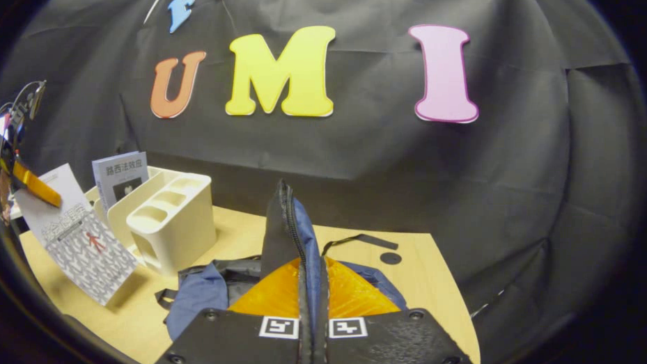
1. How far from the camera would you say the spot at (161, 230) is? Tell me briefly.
Around 32.3 cm.
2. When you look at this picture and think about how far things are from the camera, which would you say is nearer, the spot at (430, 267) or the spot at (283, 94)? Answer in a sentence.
The closer one is the spot at (430, 267).
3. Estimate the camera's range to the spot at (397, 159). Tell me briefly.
54.5 cm.
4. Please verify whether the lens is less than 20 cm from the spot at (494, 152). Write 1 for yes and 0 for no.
0
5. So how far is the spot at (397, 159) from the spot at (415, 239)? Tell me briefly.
Roughly 28.8 cm in a straight line.
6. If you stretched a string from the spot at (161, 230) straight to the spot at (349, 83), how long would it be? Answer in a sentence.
I get 58.4 cm.
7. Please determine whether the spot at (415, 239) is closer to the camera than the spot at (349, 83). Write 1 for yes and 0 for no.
0
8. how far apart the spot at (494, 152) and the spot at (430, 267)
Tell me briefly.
Around 37.7 cm.
